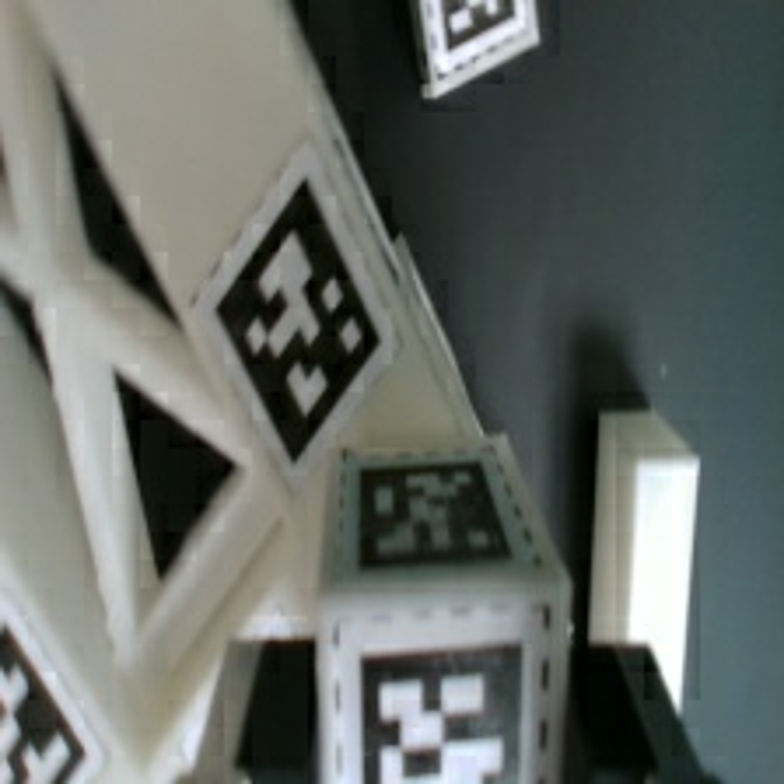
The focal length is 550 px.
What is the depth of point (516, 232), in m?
0.197
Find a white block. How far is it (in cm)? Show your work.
Pixel: (645, 477)
Opposite edges: (596, 556), (690, 561)
Size in the image = sqrt((690 - 596)^2 + (561 - 556)^2) = 94 px
True size: about 3.2 cm
Depth = focal length * true size / size in the image = 550 * 3.2 / 94 = 18.7 cm
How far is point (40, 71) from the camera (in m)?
0.101
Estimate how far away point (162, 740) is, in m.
0.111
